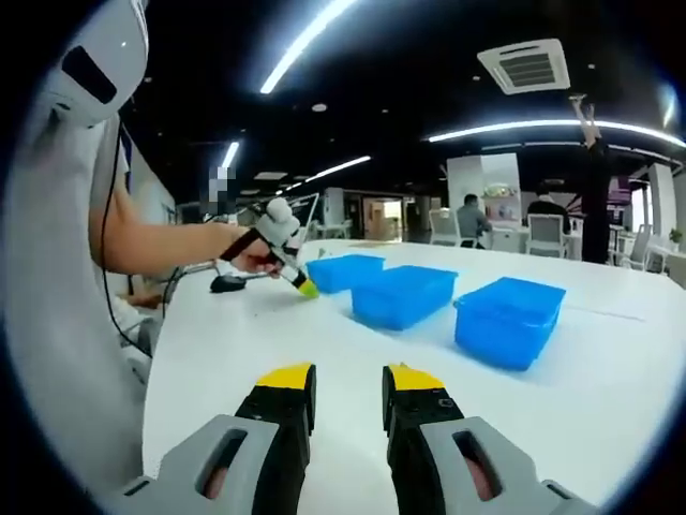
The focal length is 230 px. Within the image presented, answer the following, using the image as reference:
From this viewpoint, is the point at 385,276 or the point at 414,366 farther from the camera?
the point at 385,276

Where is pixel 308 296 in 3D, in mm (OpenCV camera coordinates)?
(-79, 74, 436)

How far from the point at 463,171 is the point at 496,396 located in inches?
203.88

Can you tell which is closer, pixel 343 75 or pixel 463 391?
pixel 463 391

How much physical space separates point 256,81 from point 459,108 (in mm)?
2786

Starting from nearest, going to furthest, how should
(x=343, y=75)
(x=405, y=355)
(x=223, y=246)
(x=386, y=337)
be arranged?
1. (x=405, y=355)
2. (x=386, y=337)
3. (x=223, y=246)
4. (x=343, y=75)

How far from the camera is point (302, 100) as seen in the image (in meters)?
2.552

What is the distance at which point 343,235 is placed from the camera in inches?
189.07

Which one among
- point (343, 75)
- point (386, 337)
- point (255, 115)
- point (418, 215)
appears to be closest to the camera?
point (386, 337)

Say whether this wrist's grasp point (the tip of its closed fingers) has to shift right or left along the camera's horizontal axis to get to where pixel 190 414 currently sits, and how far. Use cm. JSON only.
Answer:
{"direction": "left", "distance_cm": 15.2}

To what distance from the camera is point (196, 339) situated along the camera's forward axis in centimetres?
26.4

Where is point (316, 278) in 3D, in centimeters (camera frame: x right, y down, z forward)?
(-7.2, 4.4, 51.0)

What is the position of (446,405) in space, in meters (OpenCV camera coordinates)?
(0.035, 0.053, 0.064)

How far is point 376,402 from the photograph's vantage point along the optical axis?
166mm

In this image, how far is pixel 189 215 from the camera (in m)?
4.652

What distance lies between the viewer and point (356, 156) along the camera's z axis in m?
4.544

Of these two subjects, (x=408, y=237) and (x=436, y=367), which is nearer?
(x=436, y=367)

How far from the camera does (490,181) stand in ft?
10.605

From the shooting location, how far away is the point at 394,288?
425 mm

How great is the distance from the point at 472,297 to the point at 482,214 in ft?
9.337

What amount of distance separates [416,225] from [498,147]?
2.659 meters

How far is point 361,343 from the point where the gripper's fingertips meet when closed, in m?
0.152

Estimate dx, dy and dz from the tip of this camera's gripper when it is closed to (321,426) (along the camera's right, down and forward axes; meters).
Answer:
(-0.033, 0.075, 0.013)

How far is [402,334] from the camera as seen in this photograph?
287 mm

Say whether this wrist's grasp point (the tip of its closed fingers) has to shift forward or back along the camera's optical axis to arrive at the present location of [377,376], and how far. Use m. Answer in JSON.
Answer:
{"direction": "forward", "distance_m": 0.076}

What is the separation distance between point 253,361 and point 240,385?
0.047m

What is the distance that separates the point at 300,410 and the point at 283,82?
3.095m
